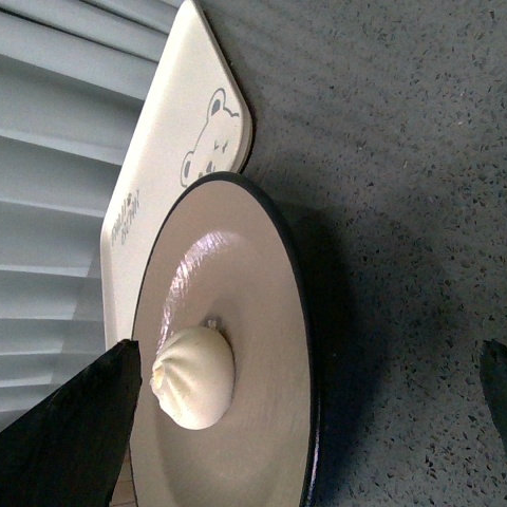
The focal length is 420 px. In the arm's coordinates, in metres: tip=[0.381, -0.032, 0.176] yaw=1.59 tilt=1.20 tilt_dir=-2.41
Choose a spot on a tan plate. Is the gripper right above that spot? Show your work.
Tan plate: at (221, 264)
Spot straight below the gripper: (494, 359)
Gap right in the image ≈ -0.145 m
Gap up in the image ≈ 0.057 m
Image right, in the arm's axes = (cos(yaw), sin(yaw)) = (cos(1.59), sin(1.59)) = (-0.019, 1.000)
Image up, in the arm's axes = (-sin(yaw), cos(yaw)) = (-1.000, -0.019)
Move = gap right × image right + gap up × image up = -0.145 × (-0.019, 1.000) + 0.057 × (-1.000, -0.019) = (-0.054, -0.146) m
New position = tip + move = (0.381, -0.032) + (-0.054, -0.146) = (0.327, -0.178) m
Distance to move = √((-0.054)² + (-0.146)²) = 0.156 m
Lined up (within 0.02 m)? 0.156 ≥ 0.02, so no
